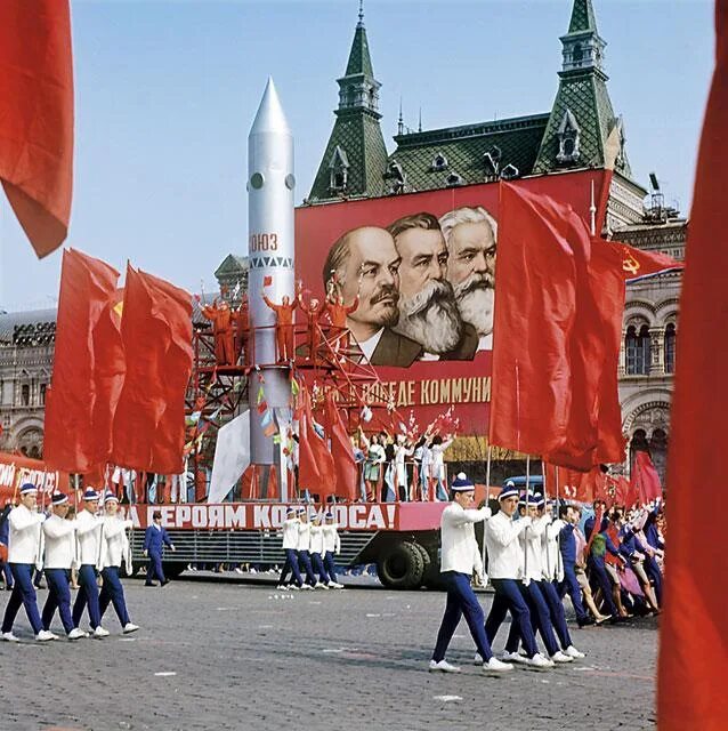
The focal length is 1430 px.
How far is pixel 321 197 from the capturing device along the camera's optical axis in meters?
74.1

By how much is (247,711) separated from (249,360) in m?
25.3

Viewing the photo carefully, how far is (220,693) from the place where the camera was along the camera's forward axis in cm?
1095

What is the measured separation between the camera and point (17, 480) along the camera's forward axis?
94.8 ft

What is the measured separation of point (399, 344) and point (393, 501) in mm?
27466

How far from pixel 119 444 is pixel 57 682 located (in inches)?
404

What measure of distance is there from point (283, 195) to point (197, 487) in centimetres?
762

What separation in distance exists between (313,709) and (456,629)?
6837mm

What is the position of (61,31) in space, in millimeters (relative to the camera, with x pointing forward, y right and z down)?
(4156, -880, -969)

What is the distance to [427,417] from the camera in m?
54.1

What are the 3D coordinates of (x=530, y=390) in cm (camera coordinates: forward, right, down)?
(1389, 161, 24)

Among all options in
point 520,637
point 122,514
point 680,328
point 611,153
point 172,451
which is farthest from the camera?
point 611,153

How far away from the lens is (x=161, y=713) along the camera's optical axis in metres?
10.0

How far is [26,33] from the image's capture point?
4141 mm

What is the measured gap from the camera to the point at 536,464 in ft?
154

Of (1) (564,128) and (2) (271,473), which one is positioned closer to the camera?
(2) (271,473)

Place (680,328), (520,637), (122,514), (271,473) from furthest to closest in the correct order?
(271,473) → (122,514) → (520,637) → (680,328)

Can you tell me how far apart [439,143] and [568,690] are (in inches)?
2495

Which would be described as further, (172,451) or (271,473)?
(271,473)

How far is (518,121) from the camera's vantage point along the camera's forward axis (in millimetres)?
71188

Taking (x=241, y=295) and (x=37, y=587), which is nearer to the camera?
(x=37, y=587)

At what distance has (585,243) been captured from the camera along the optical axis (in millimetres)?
14906

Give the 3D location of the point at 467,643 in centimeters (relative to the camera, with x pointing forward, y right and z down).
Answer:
(1502, 108, 292)
